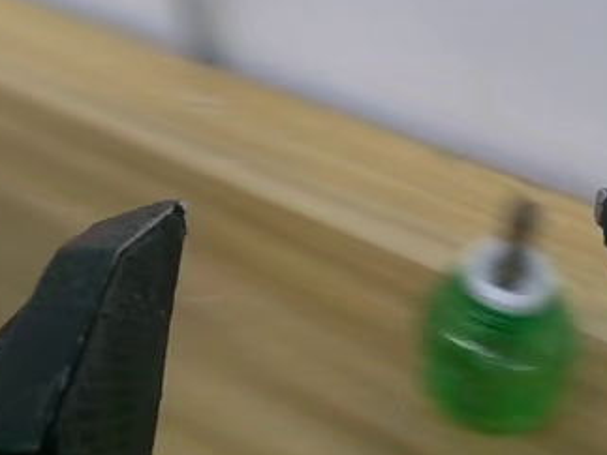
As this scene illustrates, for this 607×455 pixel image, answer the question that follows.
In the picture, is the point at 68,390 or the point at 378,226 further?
the point at 378,226

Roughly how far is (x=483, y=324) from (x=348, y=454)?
2.03 inches

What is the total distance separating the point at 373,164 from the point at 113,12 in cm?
16.4

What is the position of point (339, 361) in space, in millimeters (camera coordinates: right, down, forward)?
(11, 39, 222)

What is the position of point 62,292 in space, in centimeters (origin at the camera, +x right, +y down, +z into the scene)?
(-2.3, 0.6, 7.4)

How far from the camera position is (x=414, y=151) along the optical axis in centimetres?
27.7

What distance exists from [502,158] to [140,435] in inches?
8.80

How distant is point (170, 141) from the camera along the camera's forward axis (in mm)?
287

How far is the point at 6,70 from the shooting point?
12.60 inches

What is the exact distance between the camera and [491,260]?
18.5 centimetres

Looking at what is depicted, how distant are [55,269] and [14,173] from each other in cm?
21.9

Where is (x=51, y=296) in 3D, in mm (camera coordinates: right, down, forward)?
(-24, 7, 74)

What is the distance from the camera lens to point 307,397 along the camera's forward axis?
0.214m

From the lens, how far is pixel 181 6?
32.1 cm

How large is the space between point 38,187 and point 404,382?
0.151 meters

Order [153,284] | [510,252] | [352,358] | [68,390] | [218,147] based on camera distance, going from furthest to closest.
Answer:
[218,147] > [352,358] > [510,252] > [153,284] > [68,390]

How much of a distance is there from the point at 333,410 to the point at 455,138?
12.4 cm

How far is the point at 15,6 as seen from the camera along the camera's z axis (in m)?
0.350

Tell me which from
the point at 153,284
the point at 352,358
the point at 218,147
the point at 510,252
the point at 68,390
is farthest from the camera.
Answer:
the point at 218,147

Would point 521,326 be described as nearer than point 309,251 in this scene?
Yes

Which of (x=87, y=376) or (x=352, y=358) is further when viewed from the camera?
(x=352, y=358)

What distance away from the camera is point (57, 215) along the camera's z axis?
265 mm

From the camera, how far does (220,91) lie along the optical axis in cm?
30.4
